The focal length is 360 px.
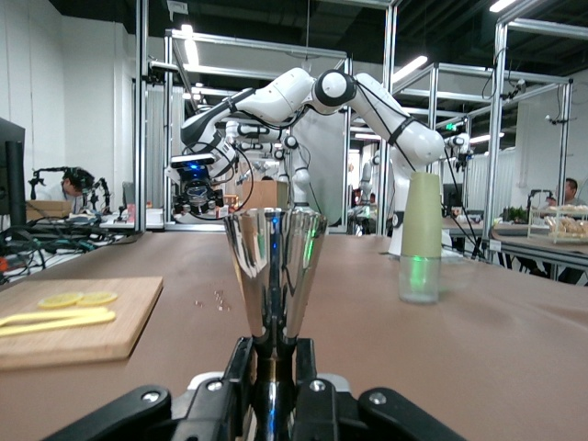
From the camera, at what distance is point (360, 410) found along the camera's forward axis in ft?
0.357

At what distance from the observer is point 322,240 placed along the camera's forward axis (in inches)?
5.19

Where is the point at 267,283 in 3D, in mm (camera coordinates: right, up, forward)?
(-10, -21, 124)

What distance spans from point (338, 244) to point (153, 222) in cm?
132.5

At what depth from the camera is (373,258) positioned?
1.107m

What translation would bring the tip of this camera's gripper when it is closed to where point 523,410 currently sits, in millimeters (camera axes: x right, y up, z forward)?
(210, -102, 147)

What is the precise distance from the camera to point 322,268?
0.928 metres

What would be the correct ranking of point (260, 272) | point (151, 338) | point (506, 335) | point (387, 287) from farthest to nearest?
1. point (387, 287)
2. point (506, 335)
3. point (151, 338)
4. point (260, 272)

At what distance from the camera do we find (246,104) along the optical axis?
0.917 m

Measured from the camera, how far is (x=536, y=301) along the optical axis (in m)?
0.652

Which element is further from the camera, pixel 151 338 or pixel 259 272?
pixel 151 338

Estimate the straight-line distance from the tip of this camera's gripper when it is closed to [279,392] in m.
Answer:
0.037

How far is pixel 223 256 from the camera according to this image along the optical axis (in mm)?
1071

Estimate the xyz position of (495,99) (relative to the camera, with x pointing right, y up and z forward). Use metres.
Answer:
(1.027, 0.644, 1.824)

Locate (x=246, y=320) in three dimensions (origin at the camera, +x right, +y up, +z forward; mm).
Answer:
(-74, -141, 523)

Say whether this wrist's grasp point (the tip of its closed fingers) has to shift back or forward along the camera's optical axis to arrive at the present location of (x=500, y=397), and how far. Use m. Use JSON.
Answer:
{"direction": "forward", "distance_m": 0.166}

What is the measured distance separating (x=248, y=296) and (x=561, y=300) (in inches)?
29.55

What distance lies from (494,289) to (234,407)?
30.13 inches

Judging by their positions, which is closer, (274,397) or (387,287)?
(274,397)

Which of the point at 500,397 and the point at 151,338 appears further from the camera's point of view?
the point at 151,338

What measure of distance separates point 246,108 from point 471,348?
748 millimetres

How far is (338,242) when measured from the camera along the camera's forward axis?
153.8 centimetres

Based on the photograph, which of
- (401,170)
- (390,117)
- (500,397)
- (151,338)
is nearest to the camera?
(500,397)

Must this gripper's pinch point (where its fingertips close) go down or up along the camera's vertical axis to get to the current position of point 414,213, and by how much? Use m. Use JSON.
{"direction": "up", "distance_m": 0.081}

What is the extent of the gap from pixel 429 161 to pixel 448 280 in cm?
31.1

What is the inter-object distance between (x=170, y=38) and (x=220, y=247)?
5.459 feet

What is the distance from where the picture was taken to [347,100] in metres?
0.908
